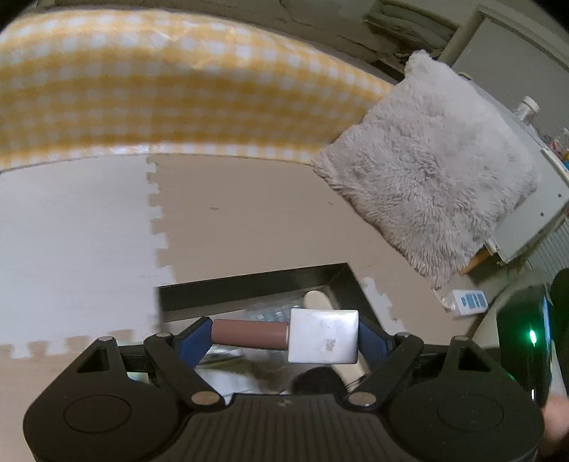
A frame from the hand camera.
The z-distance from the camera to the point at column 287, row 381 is 24.5 centimeters.
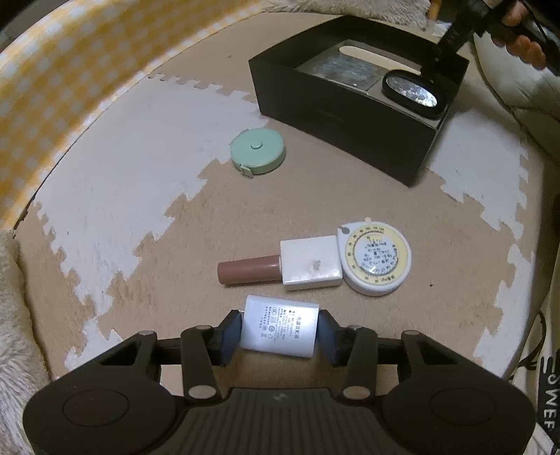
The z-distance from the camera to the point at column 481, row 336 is 15.3 centimeters.
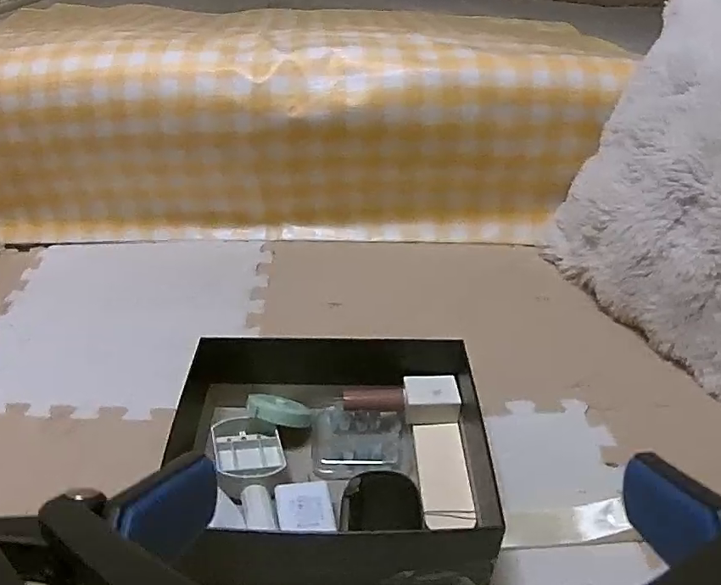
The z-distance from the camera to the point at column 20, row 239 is 72.9 centimeters.
